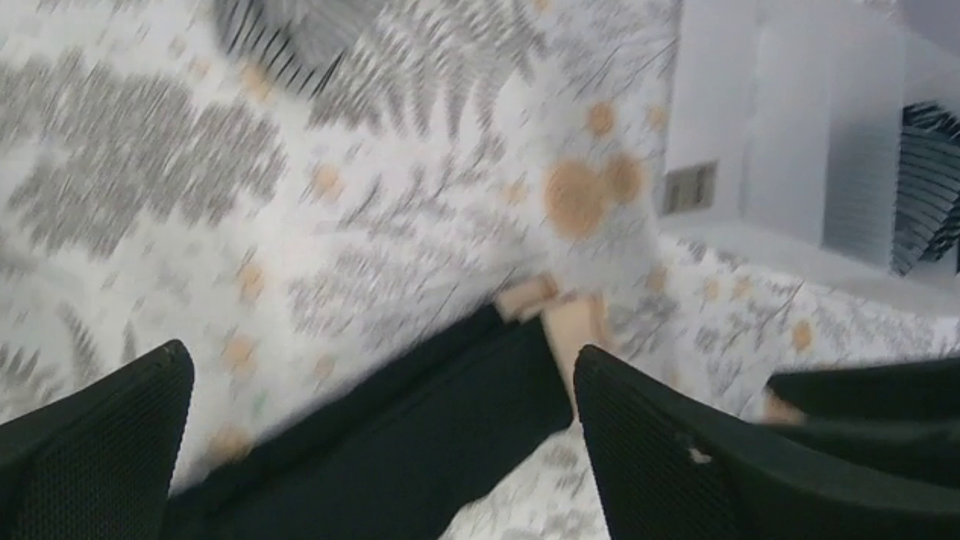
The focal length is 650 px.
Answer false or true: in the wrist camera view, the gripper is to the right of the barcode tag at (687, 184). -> false
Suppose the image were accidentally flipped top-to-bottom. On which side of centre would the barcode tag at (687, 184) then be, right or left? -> right
